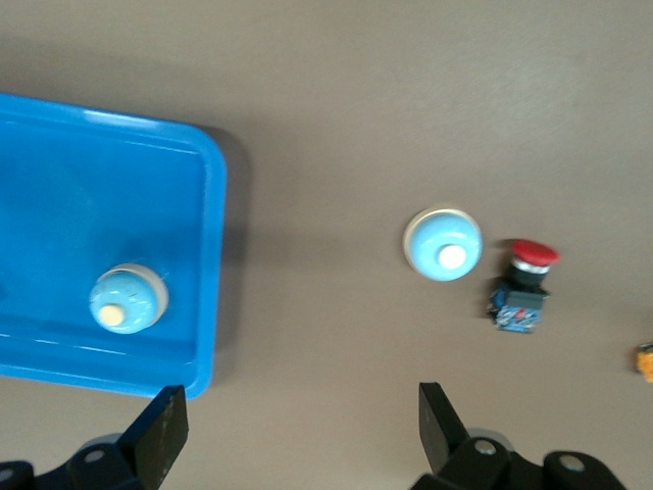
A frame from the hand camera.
- sensor-to-red push button located at (525, 286) distance (centimeters): 34.2
- sensor-to-pixel (609, 31) distance (centimeters): 29.6
- sensor-to-pixel (176, 186) distance (centimeters): 34.2
- sensor-to-pixel (412, 461) distance (centimeters): 43.6
- sensor-to-pixel (388, 51) distance (centimeters): 30.5
- sensor-to-pixel (622, 362) distance (centimeters): 38.8
- farther of pixel (483, 118) and pixel (620, 389): pixel (620, 389)
